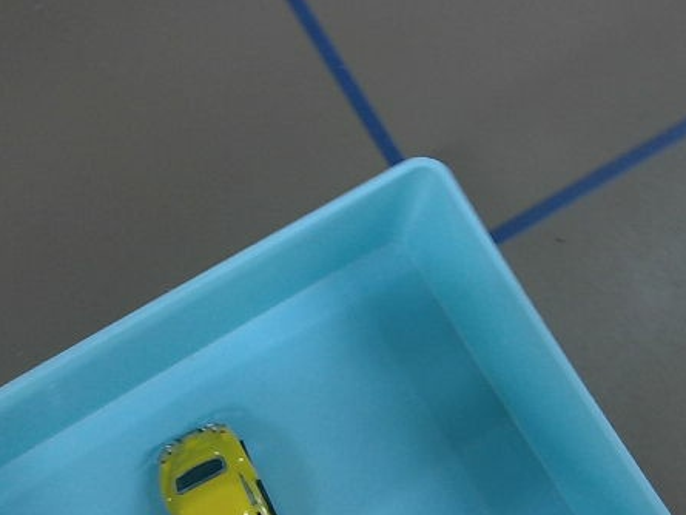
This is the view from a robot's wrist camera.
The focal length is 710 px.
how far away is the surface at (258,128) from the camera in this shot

Around 43.3 cm.

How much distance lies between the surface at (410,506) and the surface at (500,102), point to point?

Around 24.8 cm.

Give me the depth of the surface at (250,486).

Around 34.8 cm.

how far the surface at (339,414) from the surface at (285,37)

Around 23.4 cm.

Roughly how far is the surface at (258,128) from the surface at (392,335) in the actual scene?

Around 14.9 cm.

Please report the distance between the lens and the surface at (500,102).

Around 44.6 cm.

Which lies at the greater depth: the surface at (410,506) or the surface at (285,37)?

The surface at (285,37).

